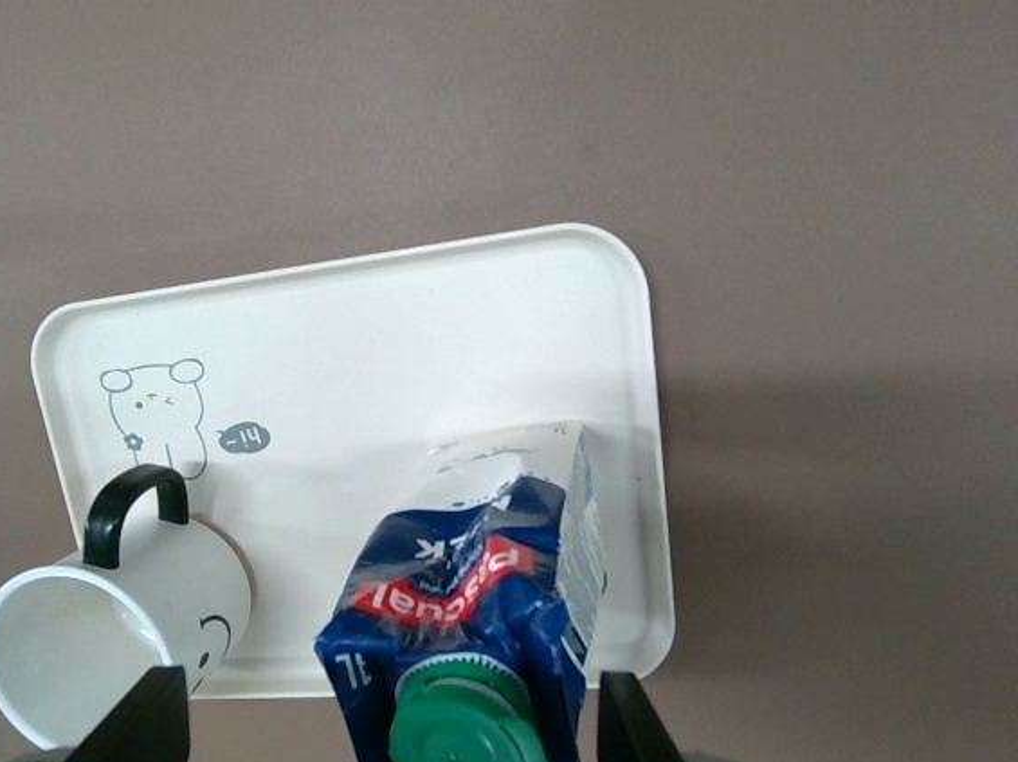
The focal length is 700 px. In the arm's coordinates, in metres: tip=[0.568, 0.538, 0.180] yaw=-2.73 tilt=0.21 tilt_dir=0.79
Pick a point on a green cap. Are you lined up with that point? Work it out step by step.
Green cap: at (469, 730)
Going straight down, the gripper lands at: (400, 688)
Error right in the picture ≈ 0.019 m
Error up in the picture ≈ 0.003 m
Picture right, in the arm's axes = (cos(yaw), sin(yaw)) = (cos(-2.73), sin(-2.73)) = (-0.916, -0.400)
Picture up, in the arm's axes = (-sin(yaw), cos(yaw)) = (0.400, -0.916)
Move = error right × picture right + error up × picture up = 0.019 × (-0.916, -0.400) + 0.003 × (0.400, -0.916) = (-0.016, -0.010) m
Goal = tip + move = (0.568, 0.538) + (-0.016, -0.010) = (0.552, 0.528) m
Distance to move = √((-0.016)² + (-0.010)²) = 0.019 m
Lined up (within 0.02 m)? 0.019 < 0.02, so yes
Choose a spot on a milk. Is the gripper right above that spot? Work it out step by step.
Milk: at (469, 597)
Going straight down, the gripper lands at: (400, 688)
Error right in the picture ≈ 0.015 m
Error up in the picture ≈ 0.020 m
Picture right, in the arm's axes = (cos(yaw), sin(yaw)) = (cos(-2.73), sin(-2.73)) = (-0.916, -0.400)
Picture up, in the arm's axes = (-sin(yaw), cos(yaw)) = (0.400, -0.916)
Move = error right × picture right + error up × picture up = 0.015 × (-0.916, -0.400) + 0.020 × (0.400, -0.916) = (-0.006, -0.024) m
Goal = tip + move = (0.568, 0.538) + (-0.006, -0.024) = (0.562, 0.514) m
Distance to move = √((-0.006)² + (-0.024)²) = 0.025 m
Lined up (within 0.02 m)? 0.025 ≥ 0.02, so no
